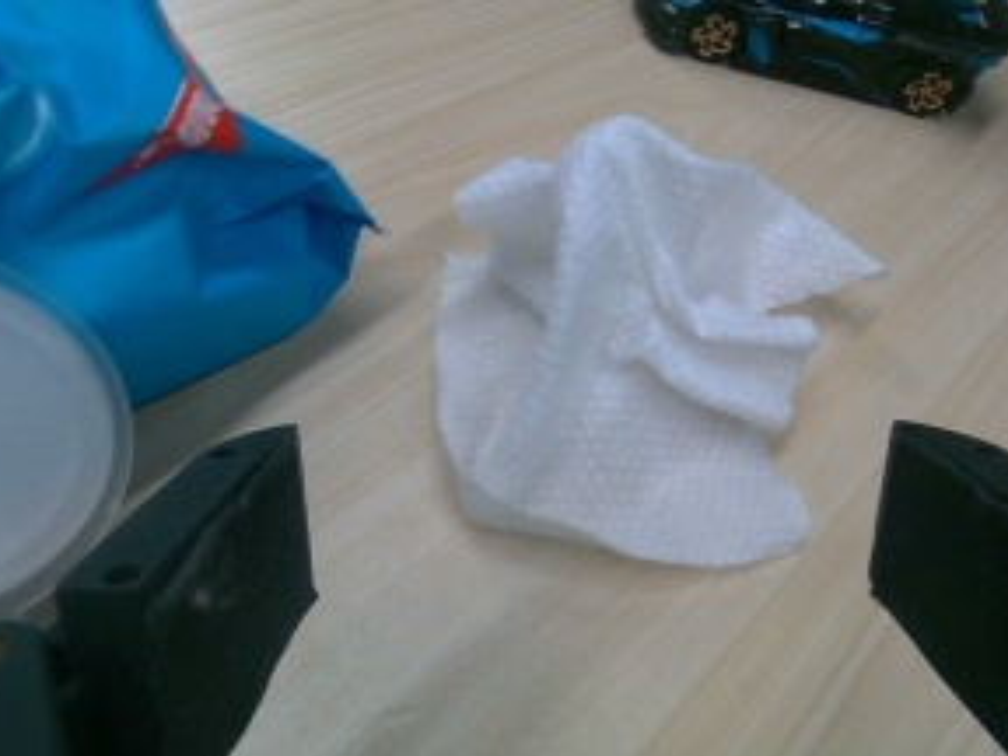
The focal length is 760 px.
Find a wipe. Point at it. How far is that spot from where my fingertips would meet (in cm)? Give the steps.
Where the fingertips would meet: pixel (583, 470), depth: about 11.4 cm
Wipe: pixel (635, 376), depth: about 18.7 cm
Forward = object depth - fingertip depth = 18.7 - 11.4 = 7.3 cm
Right of the fingertips: about 1.9 cm
Down from the fingertips: about -1.8 cm
Straight-line distance = sqrt(forward^2 + right^2 + down^2) = sqrt(7.3^2 + 1.9^2 + (-1.8)^2) = 7.8 cm
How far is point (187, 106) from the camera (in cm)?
14.6
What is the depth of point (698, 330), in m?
0.18
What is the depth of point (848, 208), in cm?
27.0
